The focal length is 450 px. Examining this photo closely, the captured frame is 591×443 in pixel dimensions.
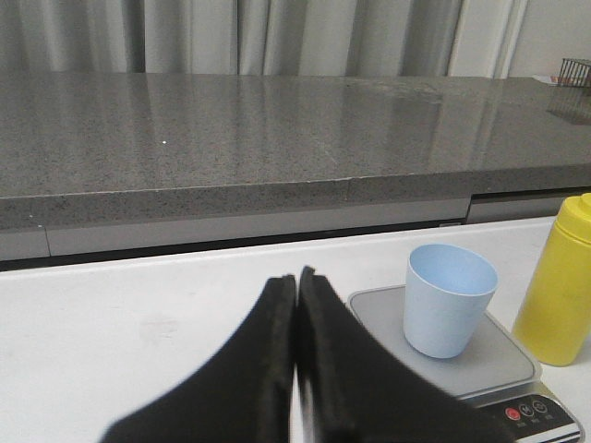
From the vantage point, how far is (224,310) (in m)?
0.49

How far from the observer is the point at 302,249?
2.001ft

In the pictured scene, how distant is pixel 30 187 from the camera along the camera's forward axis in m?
0.51

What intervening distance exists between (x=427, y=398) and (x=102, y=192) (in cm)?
50.7

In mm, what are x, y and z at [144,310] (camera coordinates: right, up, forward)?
(-161, -117, 484)

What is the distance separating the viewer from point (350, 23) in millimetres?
1138

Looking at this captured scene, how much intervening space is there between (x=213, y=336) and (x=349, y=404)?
421 millimetres

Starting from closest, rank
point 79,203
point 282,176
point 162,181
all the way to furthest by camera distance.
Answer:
point 79,203
point 162,181
point 282,176

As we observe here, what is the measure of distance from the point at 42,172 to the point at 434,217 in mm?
537

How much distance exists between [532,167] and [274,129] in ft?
1.31

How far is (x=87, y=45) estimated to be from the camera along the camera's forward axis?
3.400 feet

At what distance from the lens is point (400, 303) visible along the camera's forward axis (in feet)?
1.53

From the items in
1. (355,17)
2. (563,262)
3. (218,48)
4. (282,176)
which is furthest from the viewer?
(355,17)

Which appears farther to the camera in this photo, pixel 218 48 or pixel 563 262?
pixel 218 48

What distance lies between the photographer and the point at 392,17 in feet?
3.88

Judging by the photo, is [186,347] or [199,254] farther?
[199,254]

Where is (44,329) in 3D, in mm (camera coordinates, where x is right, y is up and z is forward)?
(-249, -127, 452)

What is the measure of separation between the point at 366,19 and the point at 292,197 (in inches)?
31.08

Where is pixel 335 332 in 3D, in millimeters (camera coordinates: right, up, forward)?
(8, -25, 87)

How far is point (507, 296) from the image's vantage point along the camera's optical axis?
55.1 centimetres

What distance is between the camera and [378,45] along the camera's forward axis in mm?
1220

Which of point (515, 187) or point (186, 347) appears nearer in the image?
point (186, 347)

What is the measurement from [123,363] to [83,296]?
114 mm
